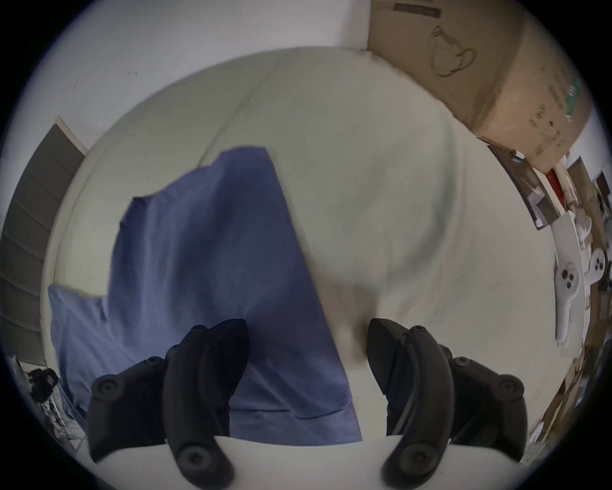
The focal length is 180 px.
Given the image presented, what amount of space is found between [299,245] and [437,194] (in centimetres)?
12.5

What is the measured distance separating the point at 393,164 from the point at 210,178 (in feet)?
0.532

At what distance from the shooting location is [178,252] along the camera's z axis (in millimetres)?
116

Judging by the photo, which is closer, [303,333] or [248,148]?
[303,333]

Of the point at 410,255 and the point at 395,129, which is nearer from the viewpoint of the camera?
the point at 410,255

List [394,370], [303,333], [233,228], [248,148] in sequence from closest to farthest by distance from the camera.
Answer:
[394,370] → [303,333] → [233,228] → [248,148]

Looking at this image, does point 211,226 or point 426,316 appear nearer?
point 426,316

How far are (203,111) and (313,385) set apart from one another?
34.4cm

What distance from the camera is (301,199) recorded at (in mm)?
127

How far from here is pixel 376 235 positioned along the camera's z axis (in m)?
0.115

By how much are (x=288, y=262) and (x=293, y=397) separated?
8.5 cm

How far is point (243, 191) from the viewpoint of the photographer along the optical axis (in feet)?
0.431

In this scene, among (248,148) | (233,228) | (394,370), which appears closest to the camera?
(394,370)

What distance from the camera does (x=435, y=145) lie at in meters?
0.149

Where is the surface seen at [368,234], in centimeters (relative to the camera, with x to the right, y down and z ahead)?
(4.2, -0.7, 11.6)

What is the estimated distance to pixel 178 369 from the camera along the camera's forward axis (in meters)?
0.046

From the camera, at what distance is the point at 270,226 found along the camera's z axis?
12.0cm

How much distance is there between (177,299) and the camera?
0.103 meters

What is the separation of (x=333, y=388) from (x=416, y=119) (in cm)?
29.0

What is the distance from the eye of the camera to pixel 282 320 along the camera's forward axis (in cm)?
9.9

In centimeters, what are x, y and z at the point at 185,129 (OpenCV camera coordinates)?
(-17.1, -16.4, 18.3)

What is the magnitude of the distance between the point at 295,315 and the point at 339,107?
0.223 metres

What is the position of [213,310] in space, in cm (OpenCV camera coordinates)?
(-5.9, 4.2, 10.2)
